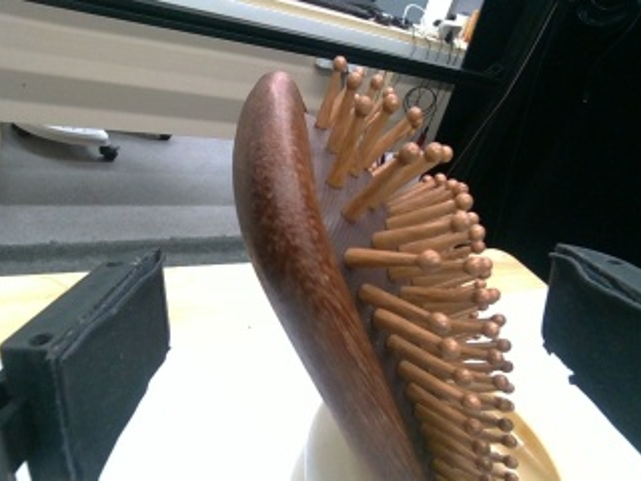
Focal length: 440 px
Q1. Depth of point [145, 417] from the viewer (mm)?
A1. 236

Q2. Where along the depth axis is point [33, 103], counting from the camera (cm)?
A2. 108.1

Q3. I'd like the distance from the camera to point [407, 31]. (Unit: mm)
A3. 1420

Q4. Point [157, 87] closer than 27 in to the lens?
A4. no

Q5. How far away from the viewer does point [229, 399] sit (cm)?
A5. 26.1

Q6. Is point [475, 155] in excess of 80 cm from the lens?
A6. yes

